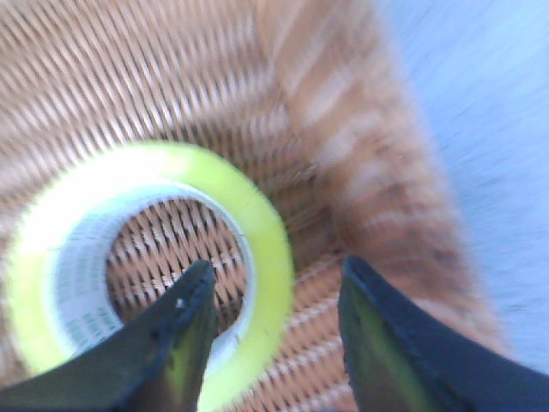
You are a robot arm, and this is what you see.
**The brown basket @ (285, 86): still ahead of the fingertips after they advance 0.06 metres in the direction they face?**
yes

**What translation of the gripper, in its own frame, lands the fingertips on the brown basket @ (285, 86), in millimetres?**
It's 8 millimetres to the right, 44 millimetres up and 134 millimetres forward in the gripper's frame.

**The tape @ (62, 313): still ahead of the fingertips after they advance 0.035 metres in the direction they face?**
yes

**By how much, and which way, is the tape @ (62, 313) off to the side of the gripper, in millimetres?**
87 millimetres to the left or so.

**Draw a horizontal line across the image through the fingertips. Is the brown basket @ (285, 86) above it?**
Yes.

